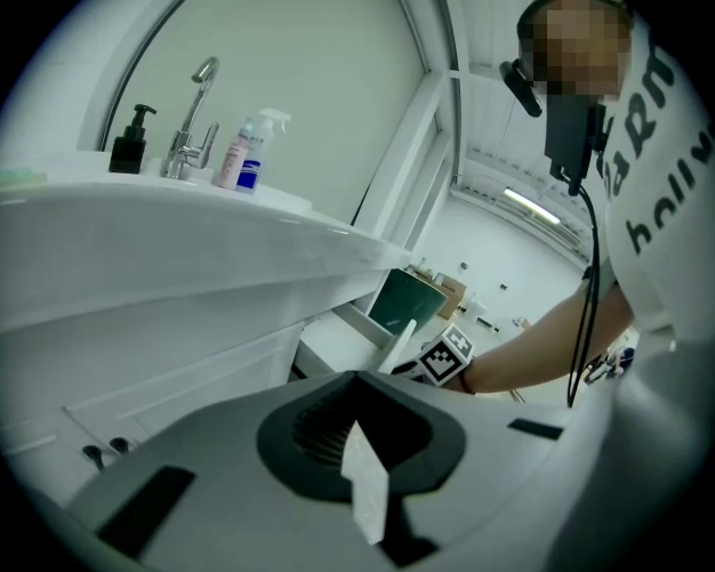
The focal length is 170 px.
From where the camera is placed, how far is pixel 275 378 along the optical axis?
254 mm

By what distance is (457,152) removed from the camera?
212.2cm

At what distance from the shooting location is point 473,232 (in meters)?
3.176

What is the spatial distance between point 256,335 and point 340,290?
6.40 inches

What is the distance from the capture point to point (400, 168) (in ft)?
3.983

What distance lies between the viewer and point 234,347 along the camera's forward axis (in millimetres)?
149

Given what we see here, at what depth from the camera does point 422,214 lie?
8.652 feet

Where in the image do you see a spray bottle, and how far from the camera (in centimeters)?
[251,148], 32.5 centimeters

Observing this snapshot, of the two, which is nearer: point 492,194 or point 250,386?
point 250,386

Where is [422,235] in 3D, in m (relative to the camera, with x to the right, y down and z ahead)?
(1.125, -0.880, 2.847)

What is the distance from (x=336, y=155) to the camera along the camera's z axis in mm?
885

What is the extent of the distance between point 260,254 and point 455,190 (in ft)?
13.677

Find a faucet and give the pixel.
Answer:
(189, 121)

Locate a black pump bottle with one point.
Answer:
[128, 142]

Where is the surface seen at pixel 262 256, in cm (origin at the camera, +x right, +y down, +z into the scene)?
(-5.6, -1.7, 9.2)

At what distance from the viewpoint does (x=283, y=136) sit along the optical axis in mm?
580

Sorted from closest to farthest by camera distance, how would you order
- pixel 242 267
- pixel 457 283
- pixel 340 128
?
pixel 242 267, pixel 340 128, pixel 457 283

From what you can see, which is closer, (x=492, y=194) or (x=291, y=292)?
(x=291, y=292)

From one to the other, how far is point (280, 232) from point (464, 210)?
4172 mm

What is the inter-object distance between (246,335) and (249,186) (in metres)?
0.420
